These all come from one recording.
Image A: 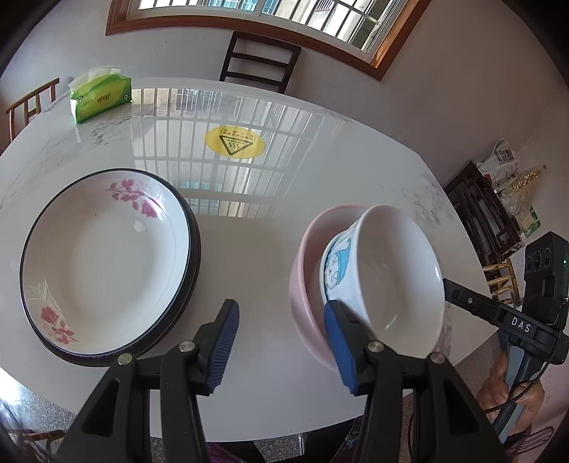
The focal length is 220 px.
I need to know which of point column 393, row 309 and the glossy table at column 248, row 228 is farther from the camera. The glossy table at column 248, row 228.
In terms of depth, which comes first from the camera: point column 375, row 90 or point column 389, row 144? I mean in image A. Point column 389, row 144.
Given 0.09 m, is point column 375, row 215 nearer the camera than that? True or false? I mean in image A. False.
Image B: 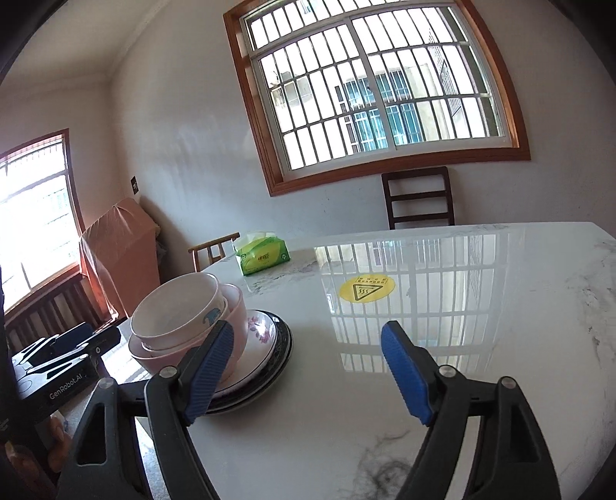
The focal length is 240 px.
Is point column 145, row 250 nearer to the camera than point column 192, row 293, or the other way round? Point column 192, row 293.
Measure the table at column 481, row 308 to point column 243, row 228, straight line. 1.578 m.
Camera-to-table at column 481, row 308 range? 0.250 m.
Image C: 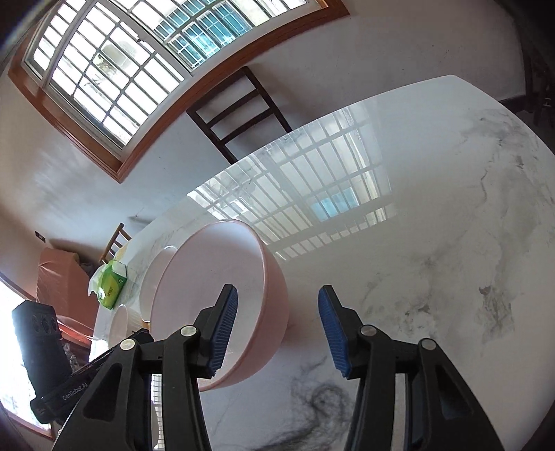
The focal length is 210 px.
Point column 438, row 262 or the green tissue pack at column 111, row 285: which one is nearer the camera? Point column 438, row 262.
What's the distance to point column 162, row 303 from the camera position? 0.191 m.
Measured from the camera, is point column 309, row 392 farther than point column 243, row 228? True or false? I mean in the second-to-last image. False.
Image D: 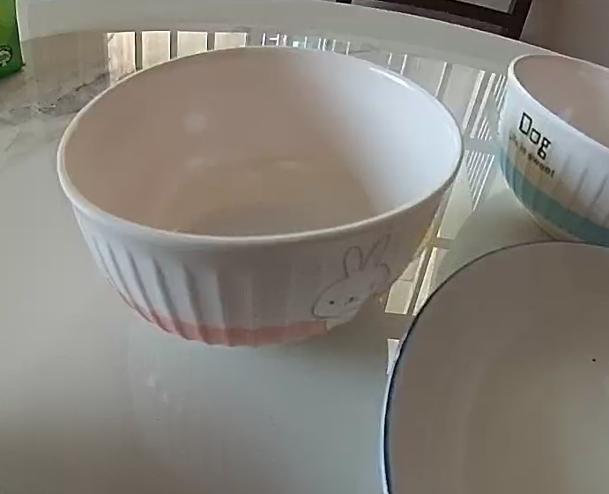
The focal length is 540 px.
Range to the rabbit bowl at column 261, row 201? 0.205 m.
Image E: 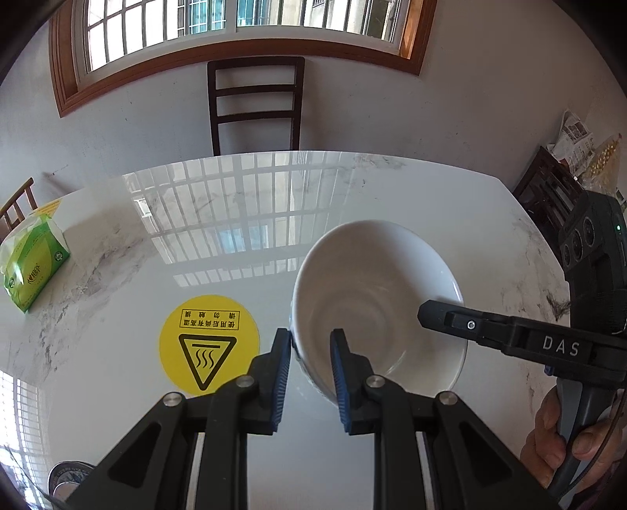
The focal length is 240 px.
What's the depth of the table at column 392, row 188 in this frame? 0.355 m.
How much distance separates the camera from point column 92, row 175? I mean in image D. 0.153 m.
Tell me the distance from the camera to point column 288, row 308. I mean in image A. 0.200 m.
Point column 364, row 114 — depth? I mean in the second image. 1.185 m.
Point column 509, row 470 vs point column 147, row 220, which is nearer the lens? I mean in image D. Point column 509, row 470.
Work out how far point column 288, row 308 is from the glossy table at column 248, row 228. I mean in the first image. 0.095 m.
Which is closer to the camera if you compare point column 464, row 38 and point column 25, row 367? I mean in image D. Point column 25, row 367.
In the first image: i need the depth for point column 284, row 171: 0.310 m.
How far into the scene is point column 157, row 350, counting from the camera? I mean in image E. 0.183 m.
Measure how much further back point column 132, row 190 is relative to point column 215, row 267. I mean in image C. 0.916 m.
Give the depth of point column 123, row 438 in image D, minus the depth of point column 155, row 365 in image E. -0.033 m.
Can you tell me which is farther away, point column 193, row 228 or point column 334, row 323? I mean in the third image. Point column 193, row 228.
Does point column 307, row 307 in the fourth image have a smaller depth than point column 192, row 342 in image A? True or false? False.
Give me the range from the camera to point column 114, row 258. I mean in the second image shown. 1.638 m.
